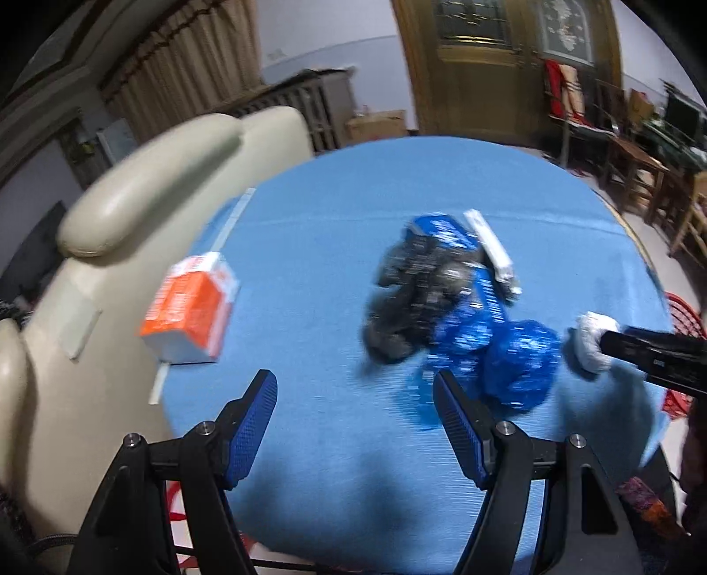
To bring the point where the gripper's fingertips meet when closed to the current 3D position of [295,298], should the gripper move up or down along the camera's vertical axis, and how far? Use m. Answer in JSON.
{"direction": "up", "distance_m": 0.042}

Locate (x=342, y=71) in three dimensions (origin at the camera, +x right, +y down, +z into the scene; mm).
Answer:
(-82, -1967, 1683)

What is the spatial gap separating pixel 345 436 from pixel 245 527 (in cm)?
13.2

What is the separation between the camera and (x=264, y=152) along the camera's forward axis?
27.63 inches

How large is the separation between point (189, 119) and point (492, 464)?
362.8 centimetres

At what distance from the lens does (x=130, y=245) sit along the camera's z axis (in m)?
0.39

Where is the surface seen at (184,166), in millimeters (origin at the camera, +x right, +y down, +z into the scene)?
(-359, -295, 449)

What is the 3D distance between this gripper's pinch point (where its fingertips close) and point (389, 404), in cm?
11.4

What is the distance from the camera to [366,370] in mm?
252

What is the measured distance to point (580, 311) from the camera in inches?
8.98

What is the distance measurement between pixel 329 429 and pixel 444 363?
11.4 centimetres

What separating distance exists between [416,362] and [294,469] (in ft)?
0.49

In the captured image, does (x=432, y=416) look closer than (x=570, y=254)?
Yes

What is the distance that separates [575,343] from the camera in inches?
7.42

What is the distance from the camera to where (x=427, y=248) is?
0.726 ft

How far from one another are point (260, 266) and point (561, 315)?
409 mm

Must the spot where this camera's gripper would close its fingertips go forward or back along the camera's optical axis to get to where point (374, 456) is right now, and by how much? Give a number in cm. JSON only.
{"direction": "forward", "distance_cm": 6.8}

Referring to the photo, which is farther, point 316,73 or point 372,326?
point 316,73

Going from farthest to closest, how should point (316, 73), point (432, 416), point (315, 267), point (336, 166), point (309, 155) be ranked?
point (316, 73) > point (309, 155) > point (336, 166) > point (315, 267) > point (432, 416)

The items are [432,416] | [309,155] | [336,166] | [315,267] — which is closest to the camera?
[432,416]

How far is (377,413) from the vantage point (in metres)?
0.22

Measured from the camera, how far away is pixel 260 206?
552 mm

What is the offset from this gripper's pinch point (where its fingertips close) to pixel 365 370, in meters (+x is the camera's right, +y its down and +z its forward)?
(0.013, 0.028, 0.123)

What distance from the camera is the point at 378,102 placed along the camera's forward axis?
2010 millimetres

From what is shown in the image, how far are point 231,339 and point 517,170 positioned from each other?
607mm

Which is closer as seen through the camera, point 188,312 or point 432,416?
point 432,416

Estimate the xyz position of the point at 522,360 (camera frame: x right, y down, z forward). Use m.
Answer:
(0.123, 0.041, 0.166)
